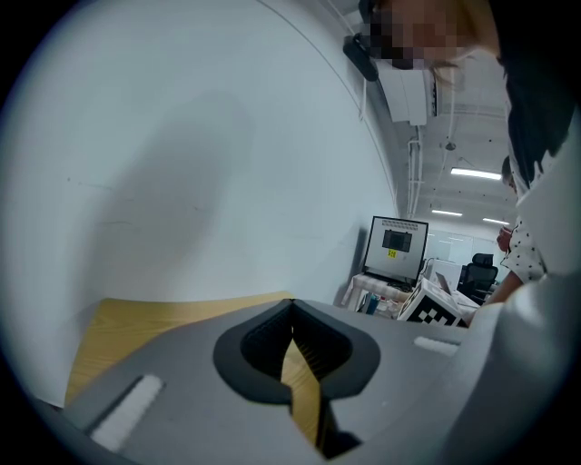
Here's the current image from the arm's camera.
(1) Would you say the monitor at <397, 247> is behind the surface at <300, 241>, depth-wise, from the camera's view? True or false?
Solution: True
